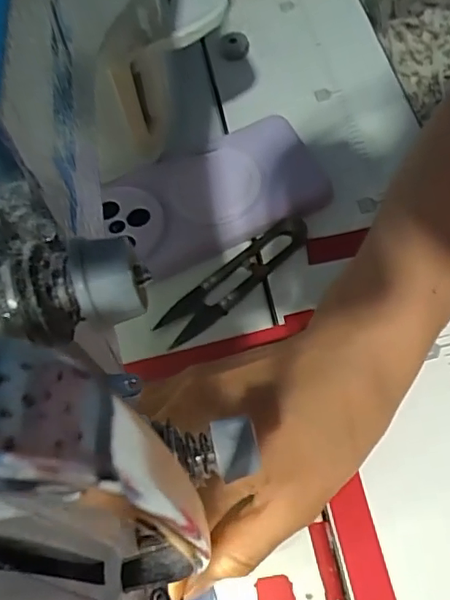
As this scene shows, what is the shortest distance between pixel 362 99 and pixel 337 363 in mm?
229

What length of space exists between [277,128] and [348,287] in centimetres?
14.8

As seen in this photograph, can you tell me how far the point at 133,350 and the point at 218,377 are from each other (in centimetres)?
9.7

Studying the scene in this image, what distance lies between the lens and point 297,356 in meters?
0.225

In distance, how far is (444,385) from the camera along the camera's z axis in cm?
26.9

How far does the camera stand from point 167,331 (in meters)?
0.306

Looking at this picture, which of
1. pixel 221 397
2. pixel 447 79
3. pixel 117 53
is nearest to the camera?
pixel 221 397

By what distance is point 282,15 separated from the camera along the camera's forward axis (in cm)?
43.2

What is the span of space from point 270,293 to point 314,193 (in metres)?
0.068

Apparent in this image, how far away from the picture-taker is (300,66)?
393 millimetres

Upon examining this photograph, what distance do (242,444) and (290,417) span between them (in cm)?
6.5

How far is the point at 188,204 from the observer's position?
13.11 inches

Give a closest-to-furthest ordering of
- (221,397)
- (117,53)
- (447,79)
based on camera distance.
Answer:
(221,397)
(117,53)
(447,79)

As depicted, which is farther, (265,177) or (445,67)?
(445,67)

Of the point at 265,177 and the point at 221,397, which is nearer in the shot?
the point at 221,397

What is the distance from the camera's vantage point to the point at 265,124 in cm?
36.1

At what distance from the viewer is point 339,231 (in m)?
0.327

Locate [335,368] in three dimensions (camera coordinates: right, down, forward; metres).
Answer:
(0.044, 0.027, 0.219)

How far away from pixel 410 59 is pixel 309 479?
775 mm

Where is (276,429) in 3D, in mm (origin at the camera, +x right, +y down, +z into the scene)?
(19, 47, 200)

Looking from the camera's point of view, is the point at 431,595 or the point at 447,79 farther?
the point at 447,79

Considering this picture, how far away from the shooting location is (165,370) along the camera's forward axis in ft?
0.985

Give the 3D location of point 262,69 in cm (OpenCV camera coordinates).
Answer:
(2.7, -16.1, 40.5)
